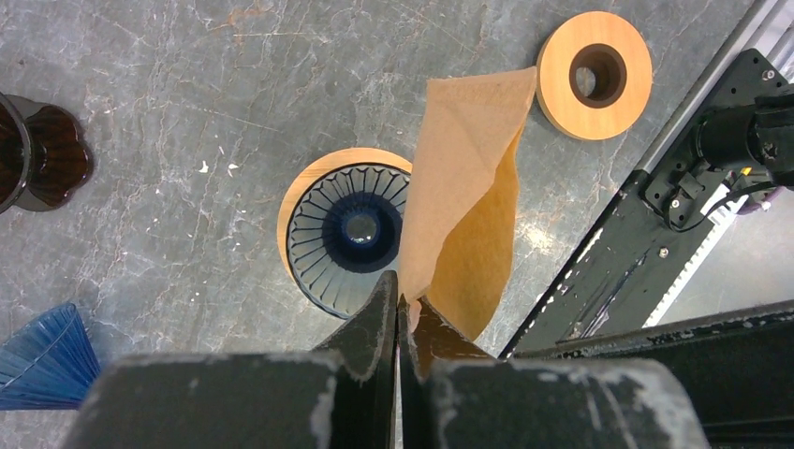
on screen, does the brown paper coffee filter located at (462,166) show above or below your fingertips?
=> In the photo, the brown paper coffee filter located at (462,166) is above the fingertips.
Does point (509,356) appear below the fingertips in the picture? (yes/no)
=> Yes.
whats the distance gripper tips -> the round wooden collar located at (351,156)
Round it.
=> Estimated at 15 centimeters.
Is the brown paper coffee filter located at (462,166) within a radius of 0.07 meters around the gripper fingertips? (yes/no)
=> Yes.
